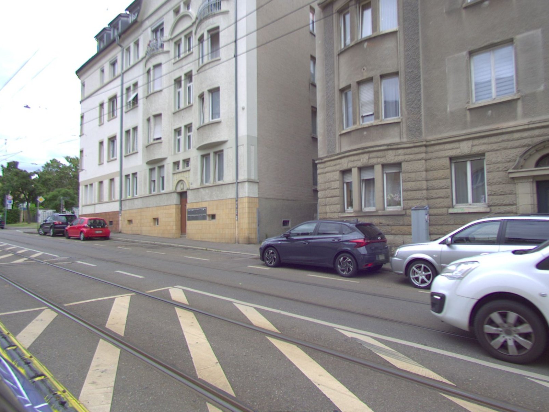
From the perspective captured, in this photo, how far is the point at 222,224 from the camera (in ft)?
59.1

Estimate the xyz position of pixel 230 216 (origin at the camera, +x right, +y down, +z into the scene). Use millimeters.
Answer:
(-2241, 545, 17554)

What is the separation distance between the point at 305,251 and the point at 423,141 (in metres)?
5.65

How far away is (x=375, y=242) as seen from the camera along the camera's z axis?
29.1 ft

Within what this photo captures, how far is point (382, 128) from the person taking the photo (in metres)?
12.2

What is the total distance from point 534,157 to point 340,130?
6405 mm

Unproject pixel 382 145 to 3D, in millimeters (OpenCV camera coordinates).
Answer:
(3829, -2080, 12065)

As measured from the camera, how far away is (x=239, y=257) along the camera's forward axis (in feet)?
39.7

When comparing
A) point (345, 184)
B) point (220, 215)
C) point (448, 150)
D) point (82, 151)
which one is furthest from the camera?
point (82, 151)

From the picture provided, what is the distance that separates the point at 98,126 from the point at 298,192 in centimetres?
2027

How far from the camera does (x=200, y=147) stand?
19525 mm

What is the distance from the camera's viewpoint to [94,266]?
9433 millimetres

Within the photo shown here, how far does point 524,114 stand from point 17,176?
58108 mm

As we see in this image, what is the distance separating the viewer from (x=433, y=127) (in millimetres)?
11352

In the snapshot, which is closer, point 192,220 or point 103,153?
point 192,220

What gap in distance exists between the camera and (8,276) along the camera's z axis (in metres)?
7.90

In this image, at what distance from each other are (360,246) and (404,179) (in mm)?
4388

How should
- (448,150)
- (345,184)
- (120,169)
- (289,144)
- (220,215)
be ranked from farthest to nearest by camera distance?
(120,169), (289,144), (220,215), (345,184), (448,150)

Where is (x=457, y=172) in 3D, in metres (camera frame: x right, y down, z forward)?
(6.16, -1.08, 11.32)

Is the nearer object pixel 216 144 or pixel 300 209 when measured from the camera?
pixel 216 144

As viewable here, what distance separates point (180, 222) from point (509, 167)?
17.2 m

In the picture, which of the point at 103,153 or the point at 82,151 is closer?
the point at 103,153

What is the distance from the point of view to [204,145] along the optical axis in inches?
751
